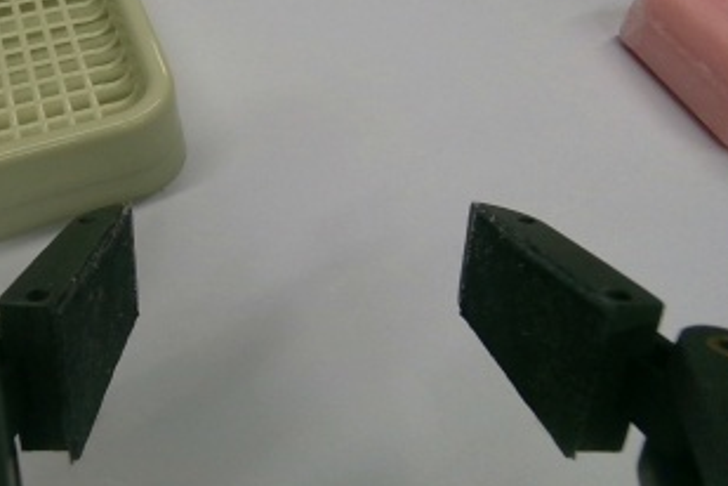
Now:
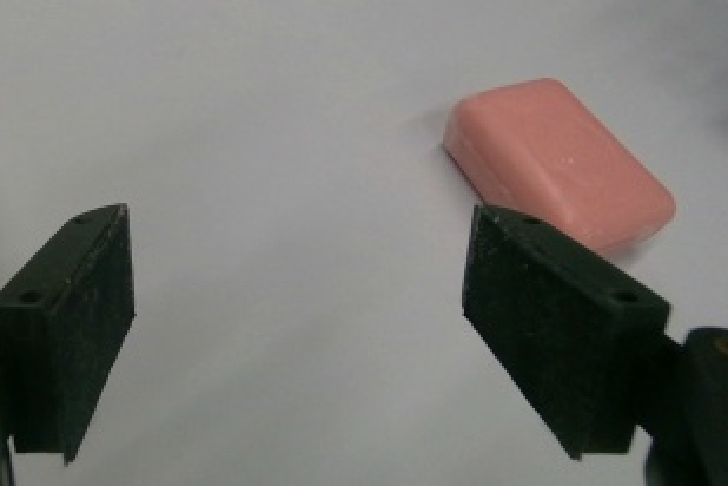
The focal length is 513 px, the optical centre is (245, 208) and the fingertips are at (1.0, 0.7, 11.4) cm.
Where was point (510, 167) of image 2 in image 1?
[709, 42]
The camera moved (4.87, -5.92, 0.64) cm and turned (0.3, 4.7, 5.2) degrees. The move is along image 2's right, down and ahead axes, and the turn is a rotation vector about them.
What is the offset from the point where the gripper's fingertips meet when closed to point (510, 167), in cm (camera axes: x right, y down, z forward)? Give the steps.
Same point in image 1: (709, 42)
Lens distortion: small
Without the rotation = (709, 42) rotated by (-0.3, -4.7, -5.2) degrees = (622, 19)
Shift in y = 19 - 167 = -148 px
Pixels from centre = 19 - 208 = -189 px
Depth = (focal length * move down - pixels from centre * move ahead) / shift = (513 * (-5.92) - (-189) * 0.64) / (-148) = (-3036.96 - (-120.96)) / (-148) = -2916 / (-148) = 19.7 cm
Right of the camera = (x - centre x) * depth / focal length = (510 - 245) * 19.7 / 513 = 10.2 cm
Down from the camera = (y - centre y) * depth / focal length = (167 - 208) * 19.7 / 513 = -1.6 cm
From the fingertips = (right, down, depth) - fingertips = (10.2, -1.6, 19.7) - (1.0, 0.7, 11.4) = (9.2, -2.3, 8.3) cm
If I closed now, would that point be between the fingertips? no
